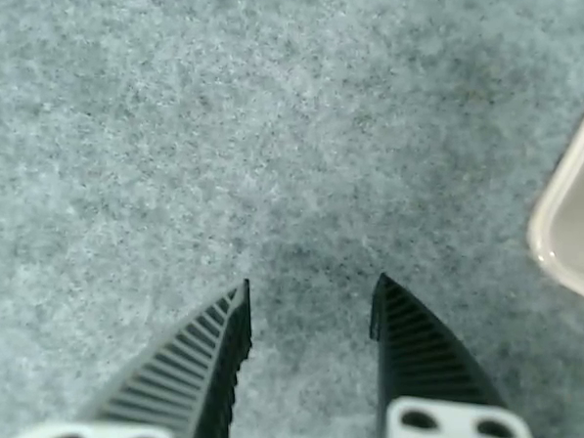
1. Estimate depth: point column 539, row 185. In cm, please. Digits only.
13.0
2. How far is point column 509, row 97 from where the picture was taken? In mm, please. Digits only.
129
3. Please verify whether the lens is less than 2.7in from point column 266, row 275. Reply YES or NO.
NO
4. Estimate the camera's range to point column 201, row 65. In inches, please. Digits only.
4.8
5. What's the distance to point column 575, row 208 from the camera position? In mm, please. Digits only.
129
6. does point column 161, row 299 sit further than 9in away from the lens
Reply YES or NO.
NO
